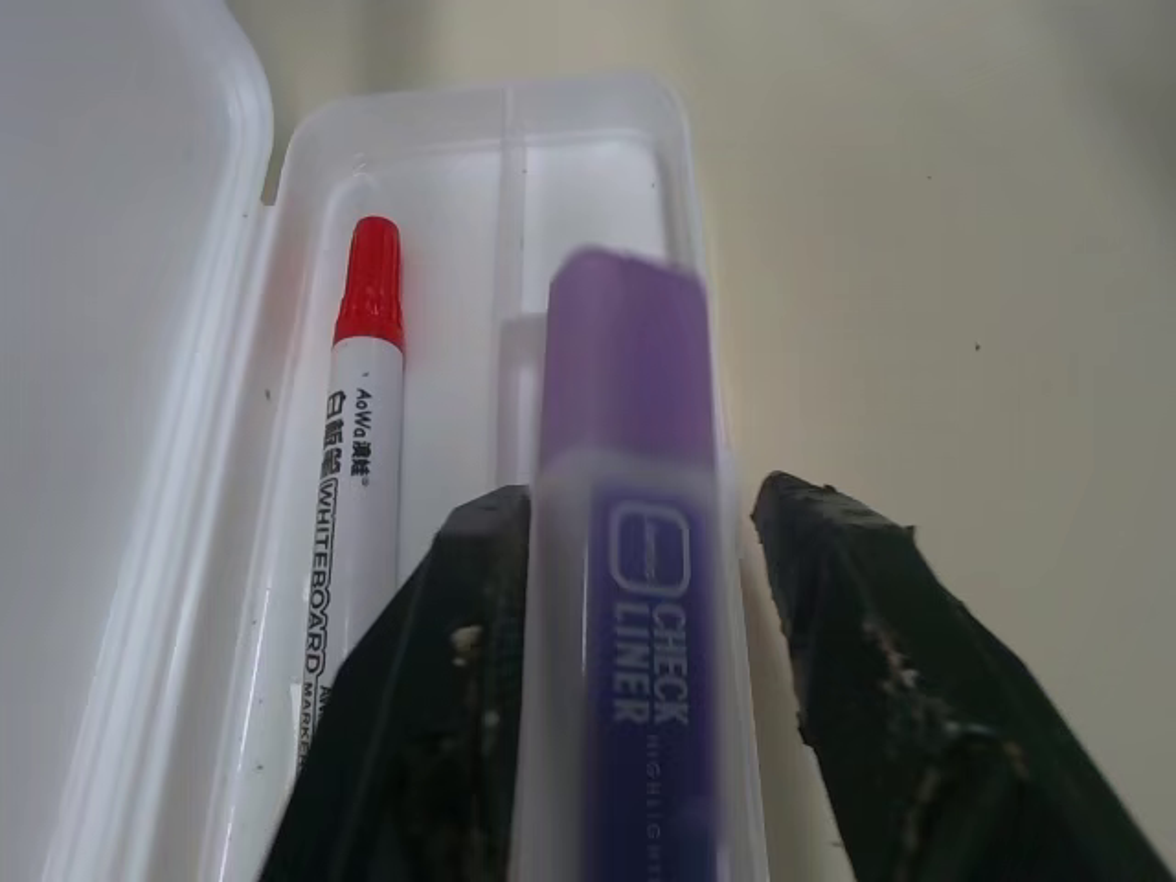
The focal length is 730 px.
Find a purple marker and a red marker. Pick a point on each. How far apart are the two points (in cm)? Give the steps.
Purple marker: at (621, 807), depth ~ 7.9 cm
Red marker: at (353, 565), depth ~ 11.8 cm
Difference across the image ~ 4.7 cm
Depth difference = 11.8 - 7.9 = 3.9 cm
Straight-line distance = sqrt(difference across the image**2 + depth difference**2) = sqrt(4.7**2 + 3.9**2) = 6.1 cm
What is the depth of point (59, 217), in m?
0.106
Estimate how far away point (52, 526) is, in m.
0.102
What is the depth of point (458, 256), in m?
0.154
